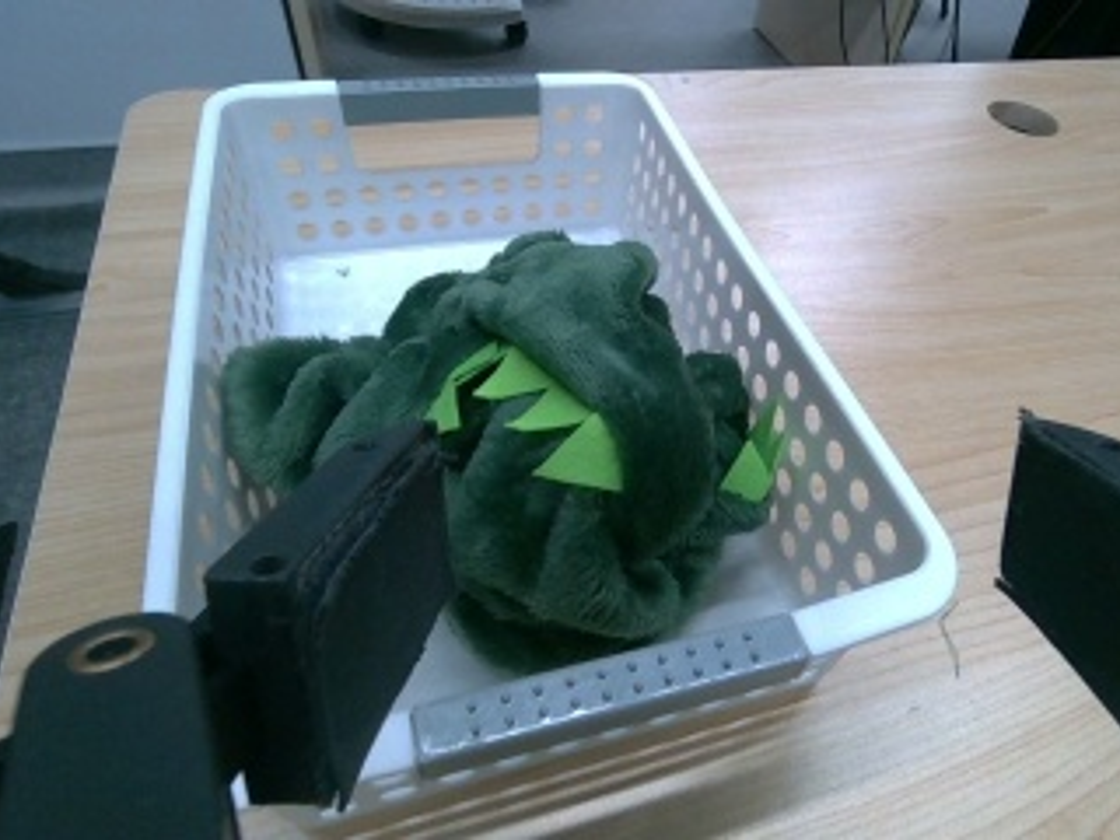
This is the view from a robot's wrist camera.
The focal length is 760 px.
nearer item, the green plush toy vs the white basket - The green plush toy
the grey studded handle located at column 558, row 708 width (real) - 1.4 centimetres
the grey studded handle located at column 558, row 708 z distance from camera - 14.6 centimetres
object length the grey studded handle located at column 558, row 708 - 7.8 centimetres
